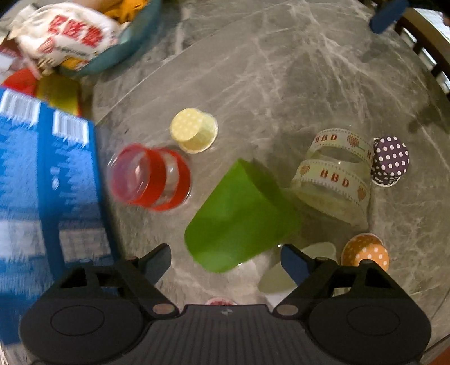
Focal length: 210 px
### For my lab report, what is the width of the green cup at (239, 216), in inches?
2.4 in

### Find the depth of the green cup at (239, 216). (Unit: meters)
0.141 m

